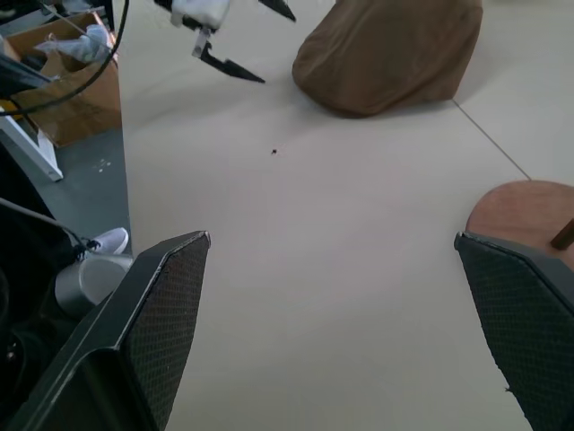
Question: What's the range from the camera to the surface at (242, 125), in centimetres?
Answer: Depth: 41.7 cm.

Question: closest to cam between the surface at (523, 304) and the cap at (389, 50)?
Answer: The surface at (523, 304) is in front.

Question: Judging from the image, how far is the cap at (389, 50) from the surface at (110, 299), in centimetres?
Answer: Close to 41.0 cm.

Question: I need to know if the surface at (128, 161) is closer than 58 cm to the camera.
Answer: Yes

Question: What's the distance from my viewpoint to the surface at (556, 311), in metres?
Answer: It's about 0.064 m away.

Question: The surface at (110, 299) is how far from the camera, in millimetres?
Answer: Estimated at 65 mm.

